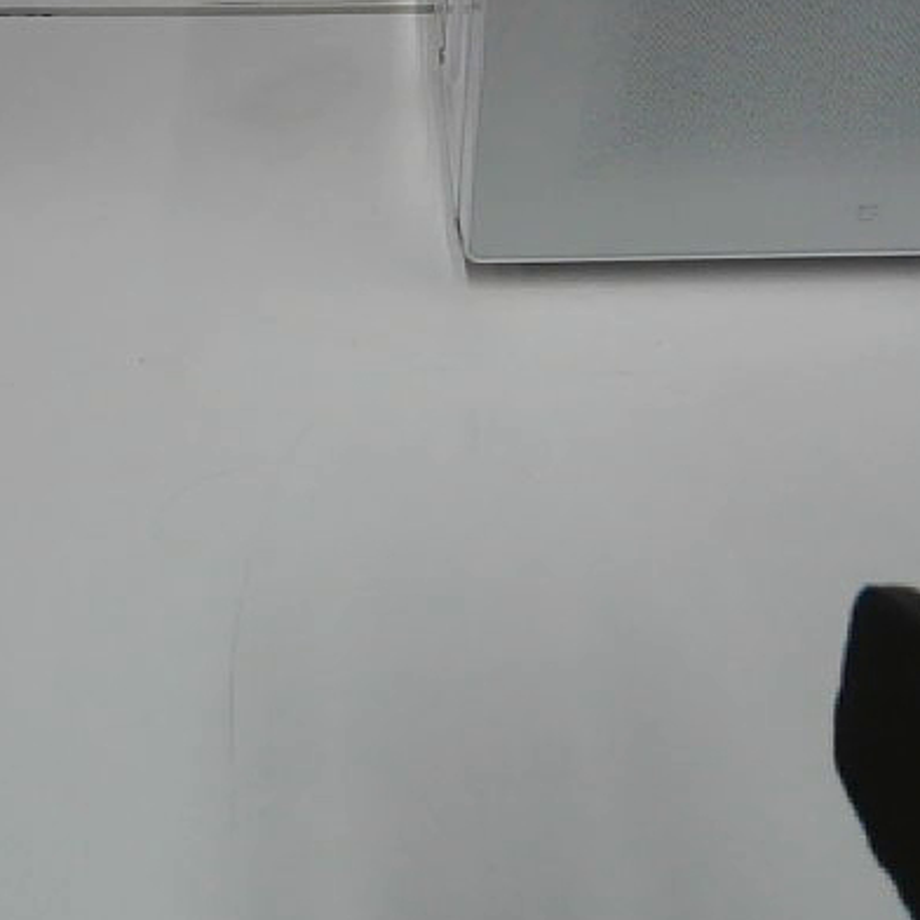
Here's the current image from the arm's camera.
the microwave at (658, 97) left or right of hand ... right
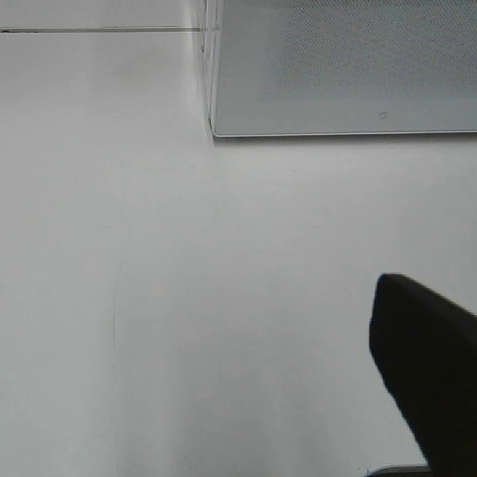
the microwave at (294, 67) left or right of hand ... right
